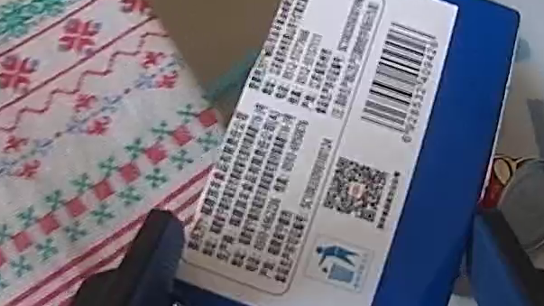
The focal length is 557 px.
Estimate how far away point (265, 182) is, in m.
0.111
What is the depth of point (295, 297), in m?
0.105
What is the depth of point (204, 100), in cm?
19.3
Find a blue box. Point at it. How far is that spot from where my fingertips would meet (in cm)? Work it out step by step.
Where the fingertips would meet: at (322, 226), depth ≈ 13.1 cm
Blue box: at (348, 164), depth ≈ 11.4 cm
Ahead = object depth − fingertip depth = 11.4 − 13.1 = -1.7 cm
Right of the fingertips ≈ 0.5 cm
Down from the fingertips ≈ -1.8 cm
Total distance = √(ahead² + right² + down²) = √((-1.7)² + 0.5² + (-1.8)²) = 2.5 cm
